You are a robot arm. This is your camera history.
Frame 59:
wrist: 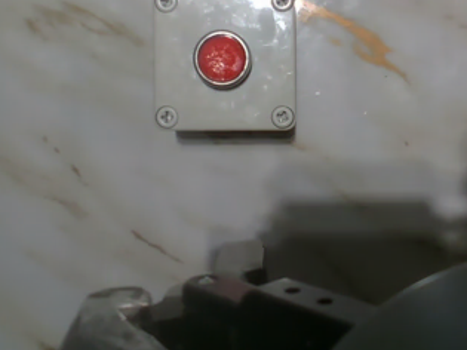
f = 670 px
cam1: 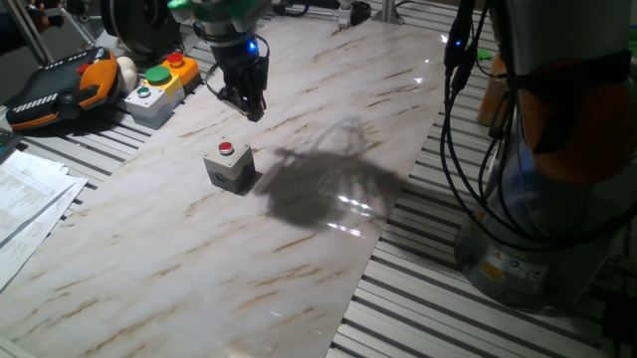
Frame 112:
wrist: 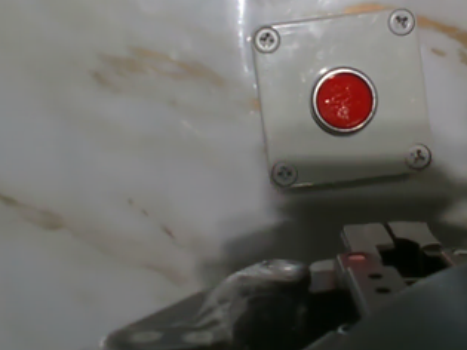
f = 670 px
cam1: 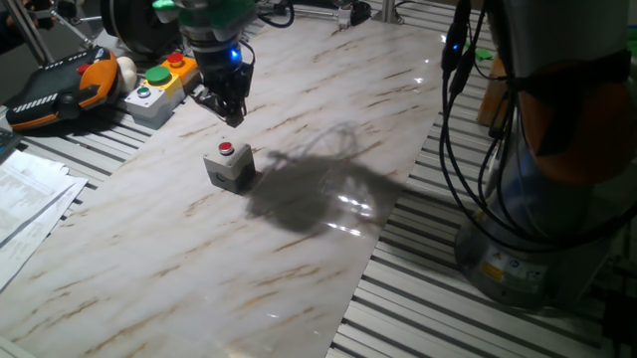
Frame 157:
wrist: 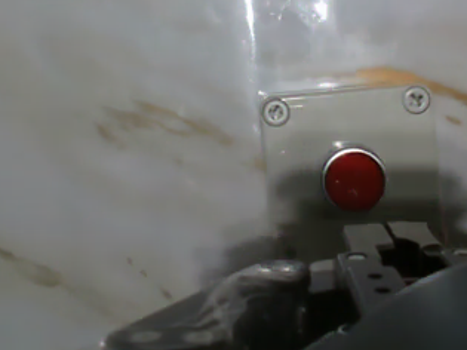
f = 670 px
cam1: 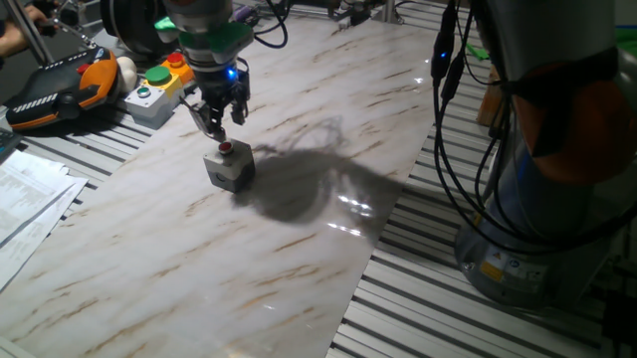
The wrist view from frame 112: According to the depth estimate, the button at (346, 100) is 0.289 m from the camera.
